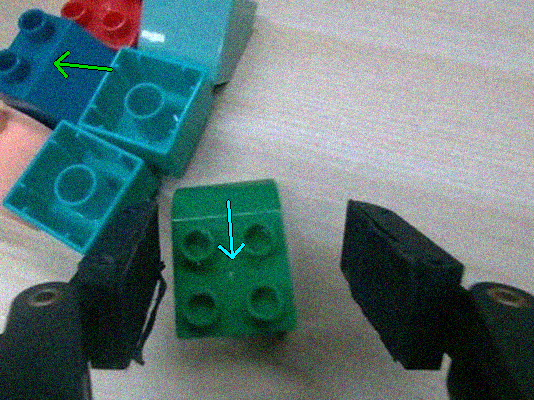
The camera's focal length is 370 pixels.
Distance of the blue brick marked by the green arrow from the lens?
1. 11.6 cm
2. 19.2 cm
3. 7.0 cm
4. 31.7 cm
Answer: 1.
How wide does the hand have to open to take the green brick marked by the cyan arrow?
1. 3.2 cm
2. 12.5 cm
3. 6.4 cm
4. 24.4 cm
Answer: 1.
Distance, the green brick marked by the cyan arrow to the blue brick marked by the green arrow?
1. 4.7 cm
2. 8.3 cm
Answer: 2.
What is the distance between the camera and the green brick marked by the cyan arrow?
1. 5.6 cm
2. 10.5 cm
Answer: 2.
